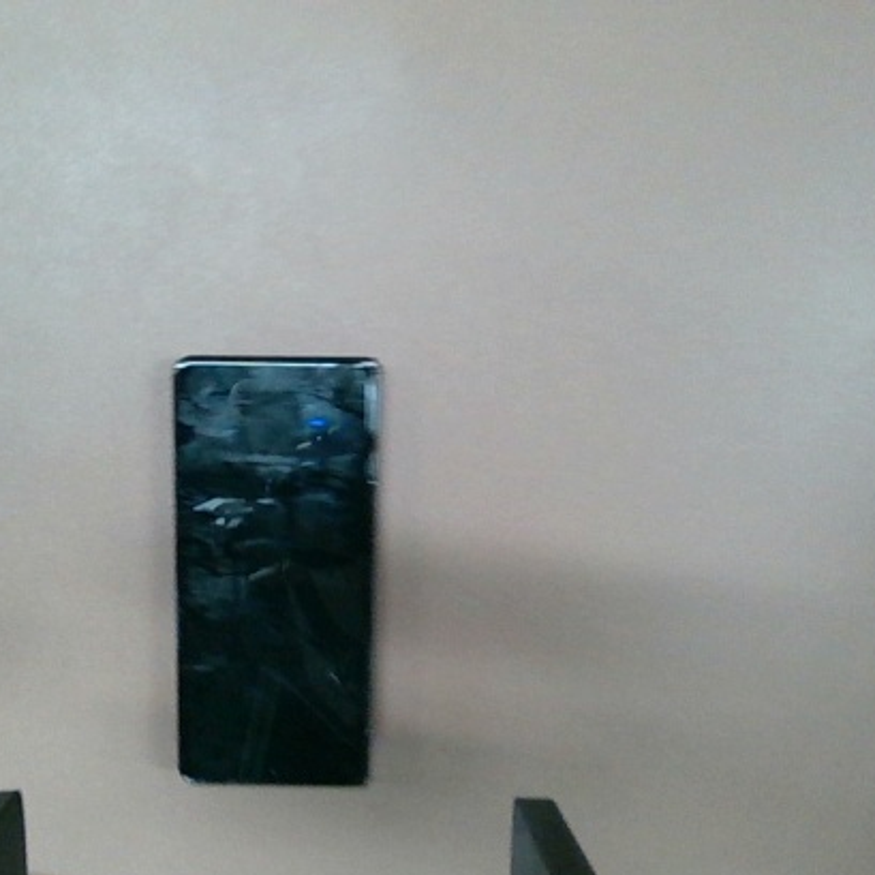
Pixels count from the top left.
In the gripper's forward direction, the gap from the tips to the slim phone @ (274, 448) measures 12.9 centimeters.
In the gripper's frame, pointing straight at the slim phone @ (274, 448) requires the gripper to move up.
